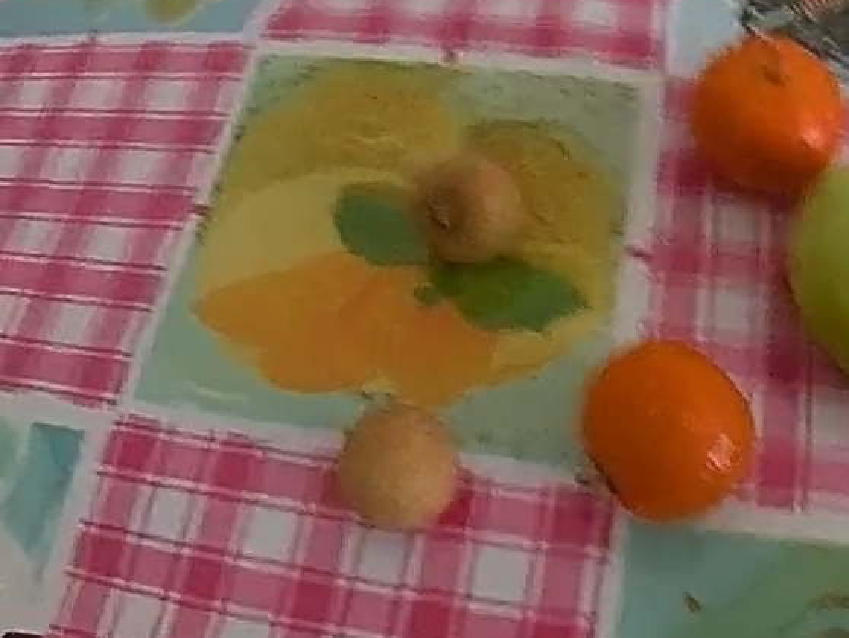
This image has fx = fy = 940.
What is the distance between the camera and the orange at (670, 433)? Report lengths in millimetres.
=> 173 millimetres
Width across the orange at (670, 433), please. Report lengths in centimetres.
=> 3.2 centimetres
